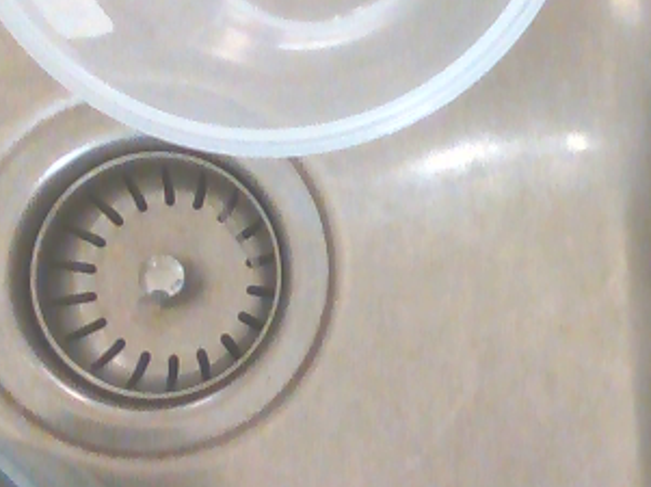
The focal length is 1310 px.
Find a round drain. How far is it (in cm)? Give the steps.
Position in the image: (156, 278)
Opposite edges: (31, 278), (282, 278)
Size in pixels = 282 - 31 = 251 px
Actual size ≈ 7.9 cm
Distance = focal length × actual size / size in pixels = 1310 × 7.9 / 251 = 41.2 cm
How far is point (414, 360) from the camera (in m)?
0.407
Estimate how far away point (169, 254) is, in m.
0.415
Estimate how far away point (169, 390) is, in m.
0.411
